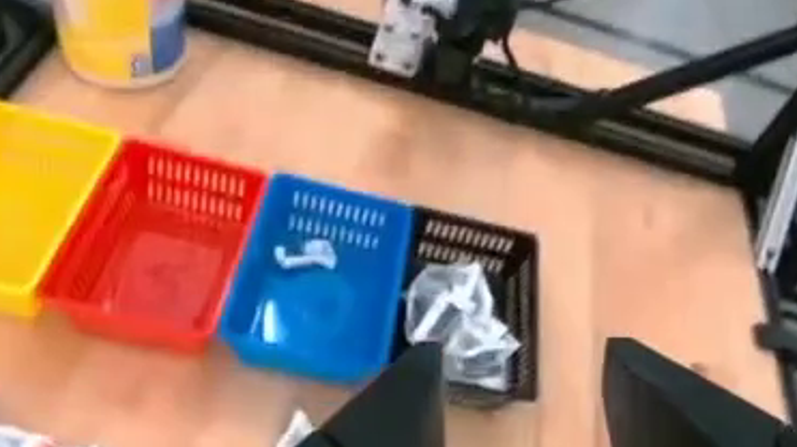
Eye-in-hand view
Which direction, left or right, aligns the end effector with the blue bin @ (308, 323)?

left

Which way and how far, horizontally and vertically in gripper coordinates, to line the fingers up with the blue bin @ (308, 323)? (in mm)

123 mm left and 186 mm down

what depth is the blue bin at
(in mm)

533 mm

